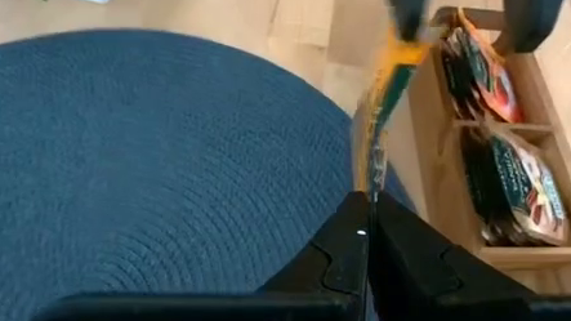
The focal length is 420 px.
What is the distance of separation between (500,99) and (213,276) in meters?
0.201

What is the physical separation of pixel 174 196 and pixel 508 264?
193 millimetres

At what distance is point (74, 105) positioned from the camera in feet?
0.913

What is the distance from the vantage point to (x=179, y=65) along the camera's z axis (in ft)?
0.984

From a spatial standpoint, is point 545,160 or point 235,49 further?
point 235,49

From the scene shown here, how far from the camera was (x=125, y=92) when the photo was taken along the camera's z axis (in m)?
0.286

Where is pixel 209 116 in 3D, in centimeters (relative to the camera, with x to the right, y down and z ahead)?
(-4.9, -2.9, 28.2)

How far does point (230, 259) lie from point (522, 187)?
6.37 inches

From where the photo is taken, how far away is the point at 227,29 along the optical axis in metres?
0.322

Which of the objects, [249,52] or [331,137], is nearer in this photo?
[331,137]

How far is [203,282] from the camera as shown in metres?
0.233

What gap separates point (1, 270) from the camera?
0.230 metres

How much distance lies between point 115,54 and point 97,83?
2.6 cm

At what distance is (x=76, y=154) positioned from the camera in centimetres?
26.2

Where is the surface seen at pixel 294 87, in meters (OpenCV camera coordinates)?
(0.007, -0.053, 0.298)

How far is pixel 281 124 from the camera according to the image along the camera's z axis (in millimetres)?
283

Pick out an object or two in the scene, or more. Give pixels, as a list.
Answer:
- orange-red sachet (362, 177)

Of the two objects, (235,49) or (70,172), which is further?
(235,49)
